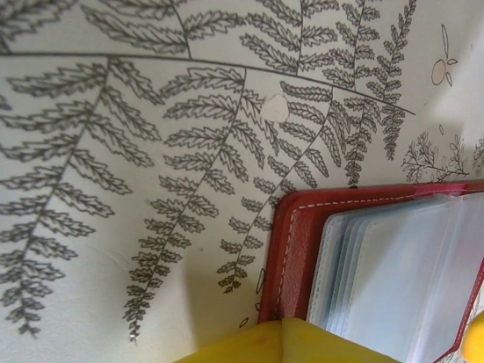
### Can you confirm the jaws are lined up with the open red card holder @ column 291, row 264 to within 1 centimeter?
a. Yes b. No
b

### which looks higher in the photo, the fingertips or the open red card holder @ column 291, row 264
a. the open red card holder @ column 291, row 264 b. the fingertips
a

